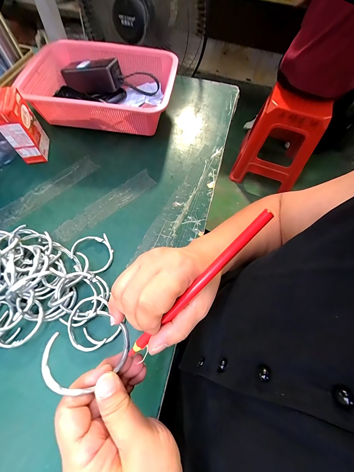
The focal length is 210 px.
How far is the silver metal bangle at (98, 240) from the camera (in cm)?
33.7
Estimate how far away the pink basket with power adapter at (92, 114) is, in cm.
46.2
